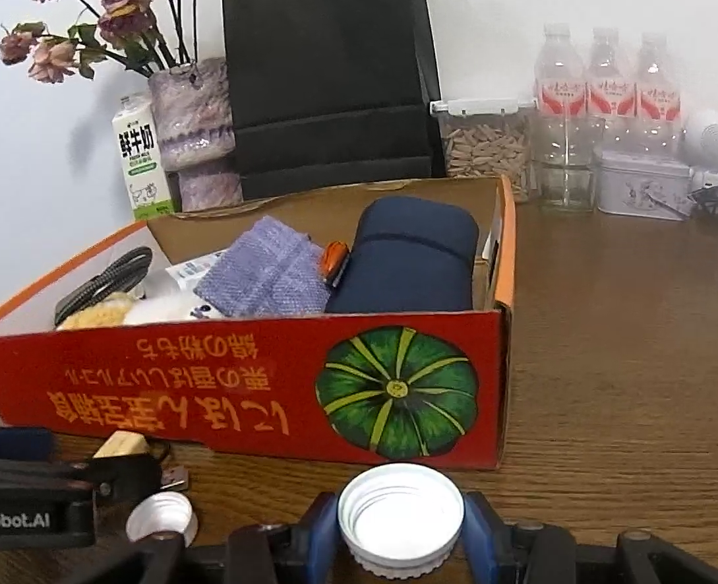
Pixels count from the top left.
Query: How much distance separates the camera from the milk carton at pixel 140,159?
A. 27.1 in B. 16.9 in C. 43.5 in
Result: A
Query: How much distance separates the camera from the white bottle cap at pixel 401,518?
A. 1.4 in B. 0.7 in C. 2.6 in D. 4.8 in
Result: D
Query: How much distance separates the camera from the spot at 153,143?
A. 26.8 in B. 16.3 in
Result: A
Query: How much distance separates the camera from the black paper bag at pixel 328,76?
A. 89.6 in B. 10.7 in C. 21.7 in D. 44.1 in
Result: C
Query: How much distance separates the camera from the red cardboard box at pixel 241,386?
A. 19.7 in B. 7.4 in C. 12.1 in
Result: B
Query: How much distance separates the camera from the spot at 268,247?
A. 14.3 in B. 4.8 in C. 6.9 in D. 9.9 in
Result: D
